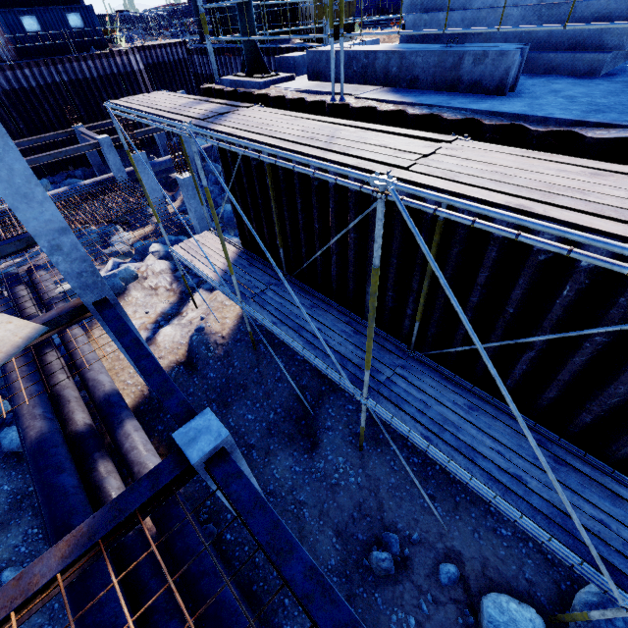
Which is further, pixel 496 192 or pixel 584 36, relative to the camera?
pixel 584 36

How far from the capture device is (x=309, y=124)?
461 centimetres

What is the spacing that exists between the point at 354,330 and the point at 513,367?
3.09 metres

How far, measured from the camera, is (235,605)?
5297 mm

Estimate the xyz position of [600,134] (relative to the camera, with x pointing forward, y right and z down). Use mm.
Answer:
(3146, 2866, -1794)

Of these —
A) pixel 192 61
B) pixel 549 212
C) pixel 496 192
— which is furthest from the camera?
pixel 192 61

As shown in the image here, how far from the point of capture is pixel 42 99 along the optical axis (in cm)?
2195

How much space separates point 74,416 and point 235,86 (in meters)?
8.91

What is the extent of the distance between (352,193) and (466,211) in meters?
2.03

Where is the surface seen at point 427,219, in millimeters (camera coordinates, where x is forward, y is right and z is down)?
(4754, 1716, -1434)

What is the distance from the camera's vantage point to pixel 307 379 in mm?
8617

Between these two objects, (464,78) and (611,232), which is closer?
(611,232)

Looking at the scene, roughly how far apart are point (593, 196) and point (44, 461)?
9697mm

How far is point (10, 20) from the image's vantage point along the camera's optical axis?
2097 cm

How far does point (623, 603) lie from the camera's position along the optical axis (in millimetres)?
3650

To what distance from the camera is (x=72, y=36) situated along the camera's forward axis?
916 inches

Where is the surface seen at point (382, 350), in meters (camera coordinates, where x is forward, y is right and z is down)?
(6.59, 1.43, 0.77)

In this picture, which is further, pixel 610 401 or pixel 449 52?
pixel 449 52

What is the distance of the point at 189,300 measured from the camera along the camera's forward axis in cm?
1240

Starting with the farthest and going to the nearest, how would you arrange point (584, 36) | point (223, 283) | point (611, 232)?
point (223, 283), point (584, 36), point (611, 232)

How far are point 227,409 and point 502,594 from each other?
692 cm

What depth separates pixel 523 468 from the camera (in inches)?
186

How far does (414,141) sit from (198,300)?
10443 mm
